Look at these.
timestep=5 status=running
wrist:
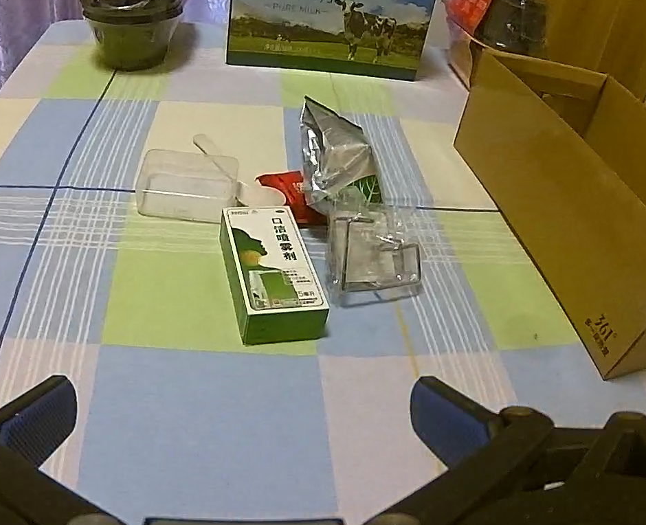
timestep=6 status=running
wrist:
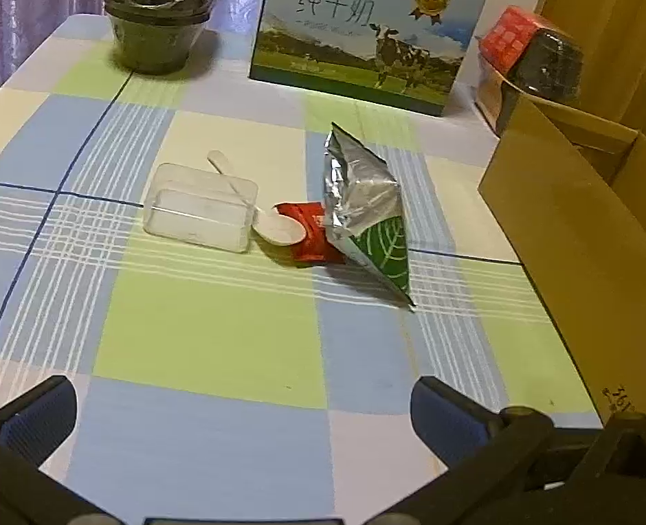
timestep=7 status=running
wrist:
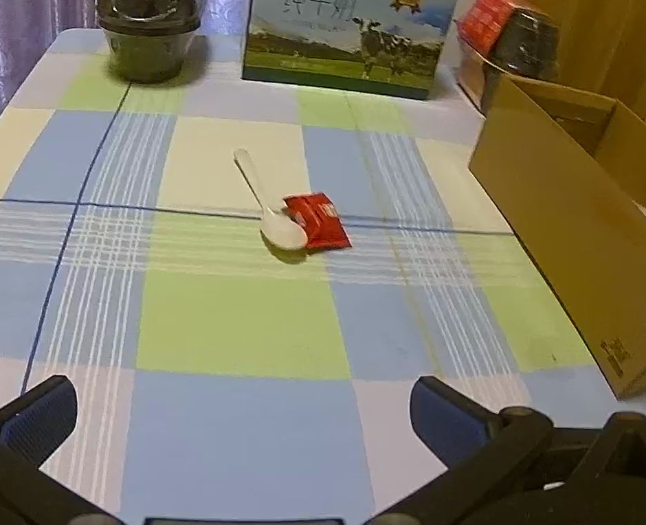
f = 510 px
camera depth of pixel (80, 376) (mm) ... 301
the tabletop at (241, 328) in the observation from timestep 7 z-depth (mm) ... 364
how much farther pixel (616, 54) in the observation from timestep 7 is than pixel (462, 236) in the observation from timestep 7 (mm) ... 405
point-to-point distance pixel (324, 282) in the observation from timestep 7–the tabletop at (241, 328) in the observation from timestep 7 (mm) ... 86
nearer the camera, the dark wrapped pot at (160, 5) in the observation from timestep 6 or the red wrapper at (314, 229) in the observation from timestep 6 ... red wrapper
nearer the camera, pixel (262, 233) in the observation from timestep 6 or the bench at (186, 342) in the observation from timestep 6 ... bench at (186, 342) in the observation from timestep 6
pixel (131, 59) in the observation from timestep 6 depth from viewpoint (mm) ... 557
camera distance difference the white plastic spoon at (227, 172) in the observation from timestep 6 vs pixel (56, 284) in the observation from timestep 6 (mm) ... 147
